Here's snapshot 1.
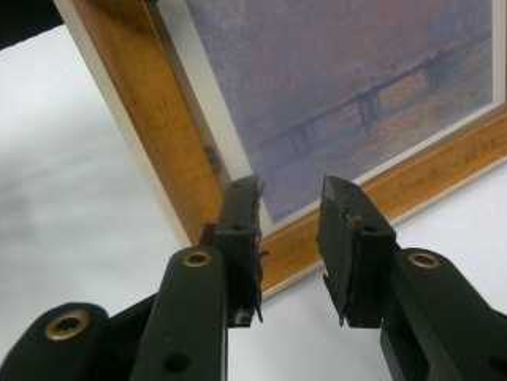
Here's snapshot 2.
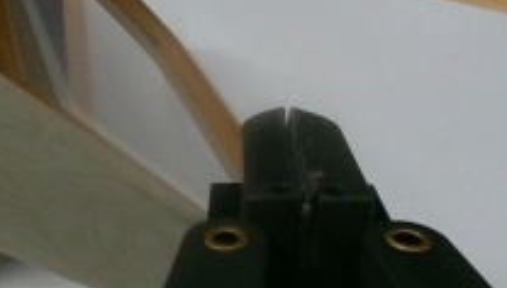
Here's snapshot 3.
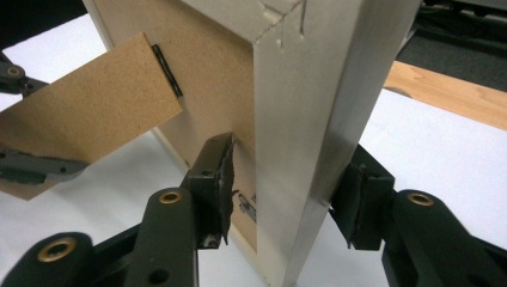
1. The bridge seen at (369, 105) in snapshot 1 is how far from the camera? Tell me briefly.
7.1 inches from the camera.
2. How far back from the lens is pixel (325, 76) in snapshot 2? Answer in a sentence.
It's 12.9 inches away.
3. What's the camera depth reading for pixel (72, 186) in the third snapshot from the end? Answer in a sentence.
It's about 10.5 inches away.
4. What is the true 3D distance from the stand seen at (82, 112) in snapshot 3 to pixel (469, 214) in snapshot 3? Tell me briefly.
Looks like 11.5 inches.
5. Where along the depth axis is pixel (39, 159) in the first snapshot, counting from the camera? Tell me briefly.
Roughly 11.6 inches.
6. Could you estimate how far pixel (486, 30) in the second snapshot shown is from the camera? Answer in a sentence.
Pixel (486, 30) in the second snapshot shown sits about 13.2 inches away.
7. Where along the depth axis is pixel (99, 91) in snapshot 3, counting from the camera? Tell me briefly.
Around 6.1 inches.
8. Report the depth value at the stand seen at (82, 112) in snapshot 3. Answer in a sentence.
Its depth is about 6.3 inches.
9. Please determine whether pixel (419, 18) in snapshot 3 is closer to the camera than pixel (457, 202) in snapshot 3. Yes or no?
No
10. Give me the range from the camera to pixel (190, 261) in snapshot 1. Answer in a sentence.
I'd say 2.9 inches.
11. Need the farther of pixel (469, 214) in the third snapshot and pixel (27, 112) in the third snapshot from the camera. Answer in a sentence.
Pixel (469, 214) in the third snapshot, it's more distant.
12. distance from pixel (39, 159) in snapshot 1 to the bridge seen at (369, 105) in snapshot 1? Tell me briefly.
Best guess: 10.7 inches.
